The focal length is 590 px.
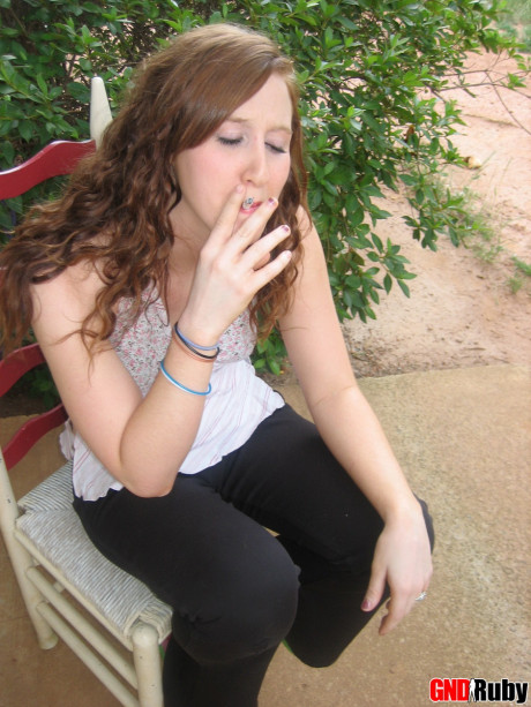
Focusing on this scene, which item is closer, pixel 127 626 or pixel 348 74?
pixel 127 626

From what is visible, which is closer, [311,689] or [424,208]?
[311,689]

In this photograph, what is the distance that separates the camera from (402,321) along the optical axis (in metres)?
3.10

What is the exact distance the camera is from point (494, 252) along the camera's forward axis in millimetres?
3557

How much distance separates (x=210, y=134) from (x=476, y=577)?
159 cm

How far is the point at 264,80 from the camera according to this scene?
114cm

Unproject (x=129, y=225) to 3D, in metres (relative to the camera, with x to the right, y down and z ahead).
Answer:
(-0.29, -0.27, 1.25)

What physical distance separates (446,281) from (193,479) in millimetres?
2475

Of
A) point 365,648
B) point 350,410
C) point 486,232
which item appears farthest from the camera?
point 486,232

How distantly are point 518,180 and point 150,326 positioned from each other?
374 centimetres

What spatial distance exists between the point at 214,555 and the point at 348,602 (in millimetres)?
398

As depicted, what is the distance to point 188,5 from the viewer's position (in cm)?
198

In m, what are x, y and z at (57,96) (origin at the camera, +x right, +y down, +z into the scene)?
(-0.61, -0.76, 1.75)

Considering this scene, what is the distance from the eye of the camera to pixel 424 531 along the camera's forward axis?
1256 mm

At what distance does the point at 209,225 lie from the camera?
1192 mm

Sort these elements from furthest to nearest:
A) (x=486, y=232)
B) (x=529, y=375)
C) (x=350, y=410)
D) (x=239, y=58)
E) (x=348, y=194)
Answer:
1. (x=486, y=232)
2. (x=529, y=375)
3. (x=348, y=194)
4. (x=350, y=410)
5. (x=239, y=58)

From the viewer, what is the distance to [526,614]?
71.7 inches

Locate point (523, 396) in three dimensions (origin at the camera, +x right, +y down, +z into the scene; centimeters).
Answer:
(113, 19, 261)

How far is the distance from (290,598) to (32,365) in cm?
80

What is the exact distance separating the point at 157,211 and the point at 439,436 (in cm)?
161

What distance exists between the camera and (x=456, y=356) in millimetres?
2910

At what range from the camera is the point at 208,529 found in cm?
116

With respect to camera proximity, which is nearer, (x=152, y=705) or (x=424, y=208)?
(x=152, y=705)
